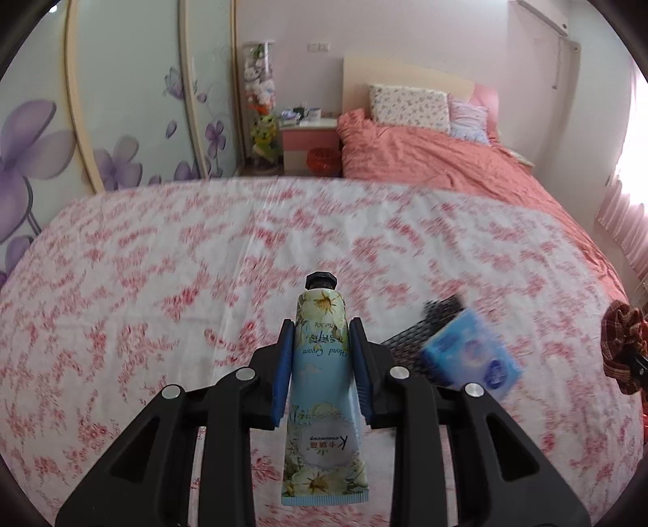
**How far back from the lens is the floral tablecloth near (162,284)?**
21.5 cm

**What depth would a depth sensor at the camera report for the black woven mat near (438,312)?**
20.1 cm

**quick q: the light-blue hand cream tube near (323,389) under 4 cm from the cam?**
no

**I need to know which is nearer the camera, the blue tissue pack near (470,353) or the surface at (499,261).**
the blue tissue pack near (470,353)

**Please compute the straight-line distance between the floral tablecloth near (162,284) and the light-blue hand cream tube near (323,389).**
20.8 cm

